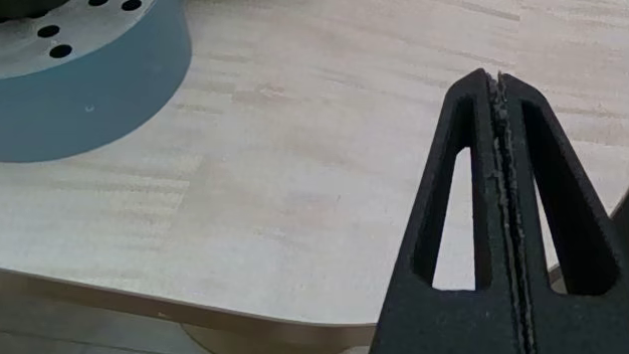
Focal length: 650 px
[INFO] camera depth of the point at (214, 151) (millimeters): 294
[INFO] estimated depth of the drip tray near (23, 59) (millimeters): 262
[INFO] measured depth of the point at (348, 306) (millimeters): 247
